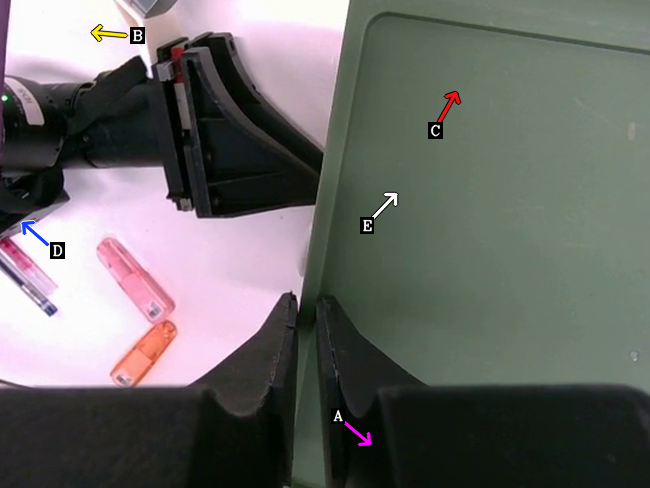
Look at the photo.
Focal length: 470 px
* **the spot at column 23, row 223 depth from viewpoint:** 13 in
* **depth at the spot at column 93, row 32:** 14 in
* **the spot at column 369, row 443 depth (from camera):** 2 in
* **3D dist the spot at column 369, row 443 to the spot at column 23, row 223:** 14 in
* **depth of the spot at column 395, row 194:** 5 in
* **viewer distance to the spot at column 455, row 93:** 5 in
